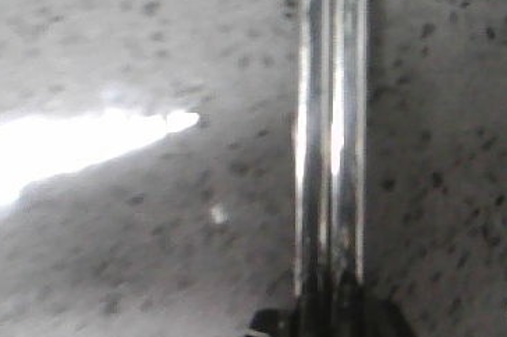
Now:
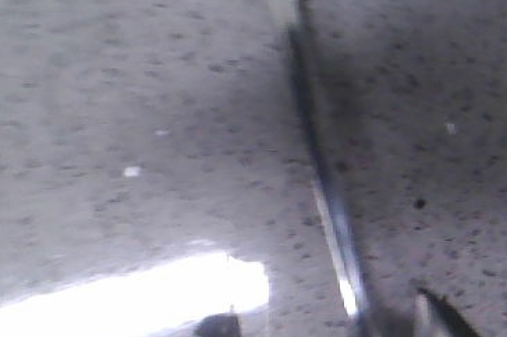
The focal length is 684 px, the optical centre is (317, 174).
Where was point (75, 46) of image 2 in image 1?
out of view
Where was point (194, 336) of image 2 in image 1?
on the gripper
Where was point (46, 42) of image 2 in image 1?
out of view
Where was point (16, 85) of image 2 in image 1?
out of view
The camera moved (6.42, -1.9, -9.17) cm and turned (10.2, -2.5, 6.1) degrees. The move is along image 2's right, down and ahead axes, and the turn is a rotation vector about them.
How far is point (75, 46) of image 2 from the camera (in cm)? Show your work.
In image 1: out of view, so can't triangulate
Depth ≈ 19.9 cm
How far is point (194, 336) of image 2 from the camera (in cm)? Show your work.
In image 1: it moves with the camera, so can't triangulate
Depth ≈ 10.1 cm
